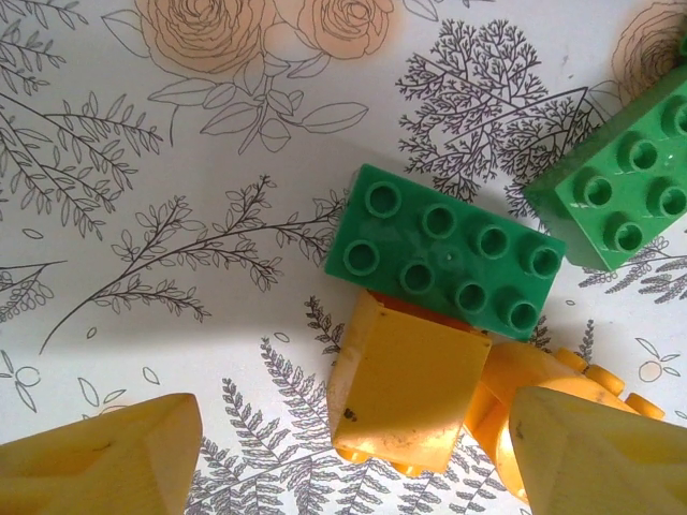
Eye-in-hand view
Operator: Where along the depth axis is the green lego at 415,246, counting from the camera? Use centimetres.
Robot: Approx. 11.4 cm.
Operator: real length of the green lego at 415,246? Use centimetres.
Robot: Approx. 6.3 cm.
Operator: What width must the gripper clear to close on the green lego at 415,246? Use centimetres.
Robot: Approx. 3.1 cm.
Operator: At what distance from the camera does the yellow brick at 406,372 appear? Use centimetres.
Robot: Approx. 10.5 cm.
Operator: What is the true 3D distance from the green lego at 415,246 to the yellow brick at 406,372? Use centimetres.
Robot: Approx. 3.3 cm.
